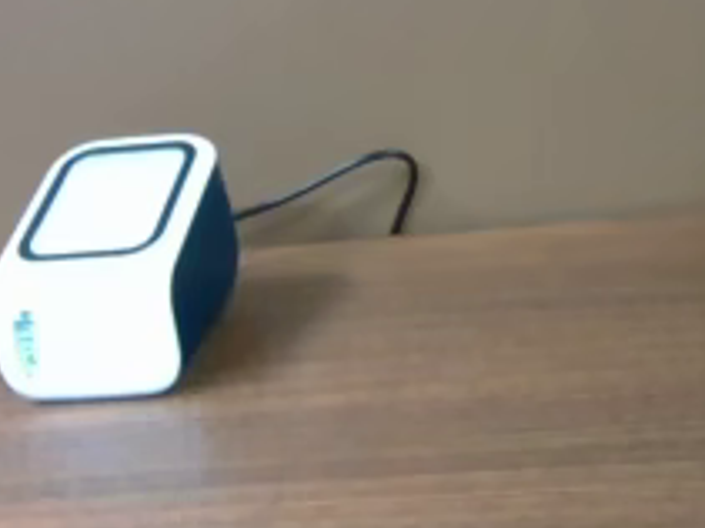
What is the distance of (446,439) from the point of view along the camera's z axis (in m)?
0.45

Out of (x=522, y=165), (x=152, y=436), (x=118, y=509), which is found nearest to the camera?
(x=118, y=509)

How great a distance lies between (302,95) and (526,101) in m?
0.13

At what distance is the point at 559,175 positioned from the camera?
0.62 m

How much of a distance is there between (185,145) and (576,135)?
209 millimetres

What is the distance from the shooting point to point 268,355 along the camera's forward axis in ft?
1.81

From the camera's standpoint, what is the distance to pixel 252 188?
66.8 centimetres

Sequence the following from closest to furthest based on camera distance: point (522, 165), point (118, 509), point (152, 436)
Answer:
point (118, 509) < point (152, 436) < point (522, 165)

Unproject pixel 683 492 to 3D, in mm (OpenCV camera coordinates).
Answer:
(121, 85, 386)

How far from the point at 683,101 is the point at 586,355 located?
182 millimetres

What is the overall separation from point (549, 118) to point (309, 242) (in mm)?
165

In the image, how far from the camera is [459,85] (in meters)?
0.61

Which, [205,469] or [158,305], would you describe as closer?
[205,469]

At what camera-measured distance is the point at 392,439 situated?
0.46 metres

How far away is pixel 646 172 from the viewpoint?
607mm

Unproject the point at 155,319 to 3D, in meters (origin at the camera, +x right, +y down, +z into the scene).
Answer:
(-0.083, 0.024, 0.519)

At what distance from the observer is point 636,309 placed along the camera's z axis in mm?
517

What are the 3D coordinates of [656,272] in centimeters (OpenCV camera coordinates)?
(15.7, 0.5, 54.5)

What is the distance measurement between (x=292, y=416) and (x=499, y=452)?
102 millimetres

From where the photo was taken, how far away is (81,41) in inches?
25.63

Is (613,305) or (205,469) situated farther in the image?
(613,305)

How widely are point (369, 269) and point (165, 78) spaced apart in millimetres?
158
